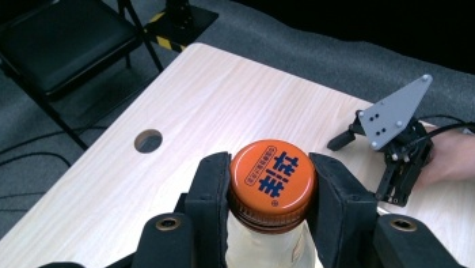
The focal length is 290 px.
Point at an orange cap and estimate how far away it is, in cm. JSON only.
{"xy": [273, 174], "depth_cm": 9.1}
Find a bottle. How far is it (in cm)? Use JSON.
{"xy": [270, 253], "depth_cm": 11.2}
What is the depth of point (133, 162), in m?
0.486
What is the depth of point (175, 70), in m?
0.587
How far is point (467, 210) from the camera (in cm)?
40.1
